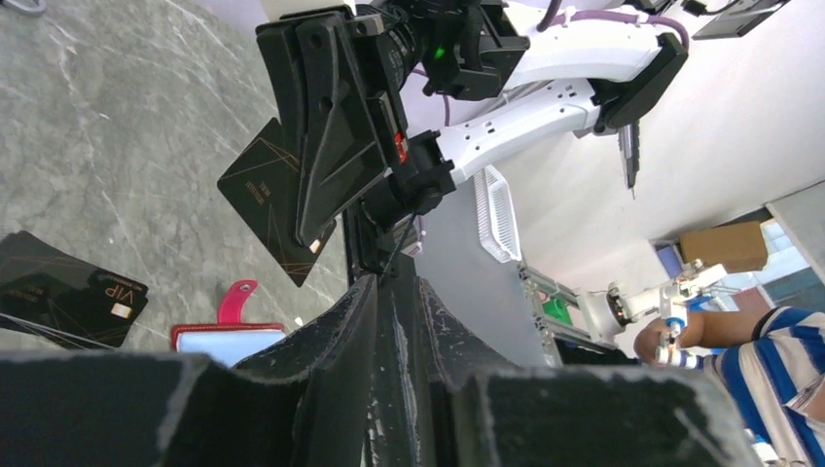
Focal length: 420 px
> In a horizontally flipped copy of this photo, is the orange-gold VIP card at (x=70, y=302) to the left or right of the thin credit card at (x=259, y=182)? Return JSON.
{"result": "right"}
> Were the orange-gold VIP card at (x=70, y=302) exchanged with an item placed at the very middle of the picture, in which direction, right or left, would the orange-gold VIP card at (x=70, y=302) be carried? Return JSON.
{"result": "right"}
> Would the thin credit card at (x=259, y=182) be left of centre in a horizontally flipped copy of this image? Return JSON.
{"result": "no"}
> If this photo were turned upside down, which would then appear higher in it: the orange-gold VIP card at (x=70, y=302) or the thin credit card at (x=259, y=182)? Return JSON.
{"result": "the orange-gold VIP card"}
